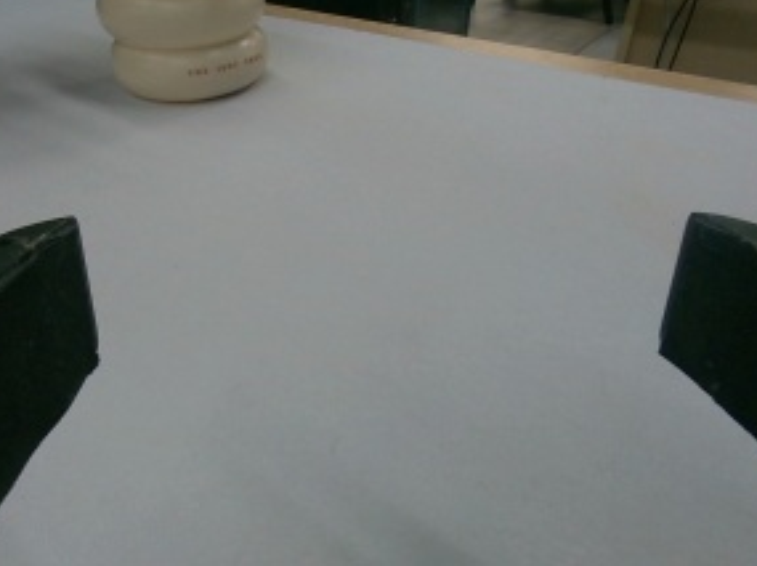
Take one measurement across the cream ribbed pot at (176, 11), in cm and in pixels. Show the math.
Physical span ≈ 9.7 cm
Edges: (99, 15), (261, 15)
Span in pixels = 261 - 99 = 162 px
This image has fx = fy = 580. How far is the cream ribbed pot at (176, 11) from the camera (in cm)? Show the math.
Distance from the camera = focal length * physical span / span in pixels = 580 * 9.7 / 162 = 34.7 cm
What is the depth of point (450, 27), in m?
2.007
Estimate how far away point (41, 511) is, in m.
0.145
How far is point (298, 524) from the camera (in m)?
0.141
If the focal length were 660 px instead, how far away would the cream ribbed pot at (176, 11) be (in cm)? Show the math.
Distance from the camera = focal length * physical span / span in pixels = 660 * 9.7 / 162 = 39.5 cm
